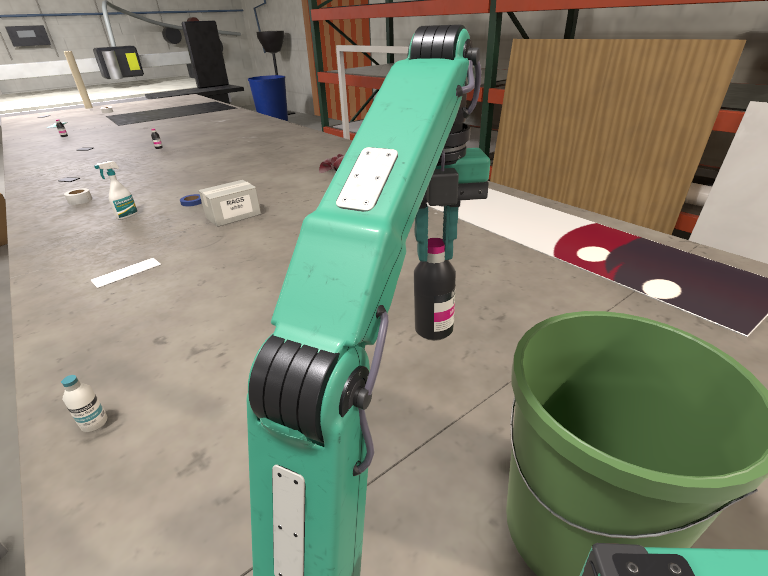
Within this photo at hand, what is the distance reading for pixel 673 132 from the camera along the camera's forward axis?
271.1cm

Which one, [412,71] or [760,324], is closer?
[412,71]

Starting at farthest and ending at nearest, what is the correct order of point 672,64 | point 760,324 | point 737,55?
point 672,64 > point 737,55 > point 760,324

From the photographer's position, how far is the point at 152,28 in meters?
8.676

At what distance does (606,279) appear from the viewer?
4.787ft

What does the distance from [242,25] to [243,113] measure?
697.0 centimetres

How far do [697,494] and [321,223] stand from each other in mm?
477

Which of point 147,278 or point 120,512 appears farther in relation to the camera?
point 147,278

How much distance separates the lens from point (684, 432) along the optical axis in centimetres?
67.5

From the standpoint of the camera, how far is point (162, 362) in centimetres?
118.2

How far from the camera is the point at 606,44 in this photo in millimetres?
2852

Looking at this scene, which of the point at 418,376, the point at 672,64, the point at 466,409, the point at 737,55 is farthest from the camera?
the point at 672,64

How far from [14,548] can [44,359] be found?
1031mm

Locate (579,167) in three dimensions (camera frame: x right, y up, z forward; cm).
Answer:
(146.9, 90.6, 321.3)

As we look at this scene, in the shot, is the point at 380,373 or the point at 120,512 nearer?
the point at 120,512

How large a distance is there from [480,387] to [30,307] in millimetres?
1494

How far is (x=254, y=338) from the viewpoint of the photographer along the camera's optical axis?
125.7cm

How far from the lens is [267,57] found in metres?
9.566

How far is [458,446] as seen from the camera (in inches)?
36.10

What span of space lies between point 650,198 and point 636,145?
370 millimetres

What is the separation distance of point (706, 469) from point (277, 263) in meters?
1.394

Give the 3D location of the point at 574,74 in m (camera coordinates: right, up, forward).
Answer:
(1.361, 1.526, 3.055)

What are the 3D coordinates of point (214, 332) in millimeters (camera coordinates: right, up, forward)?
(-511, -134, 1289)
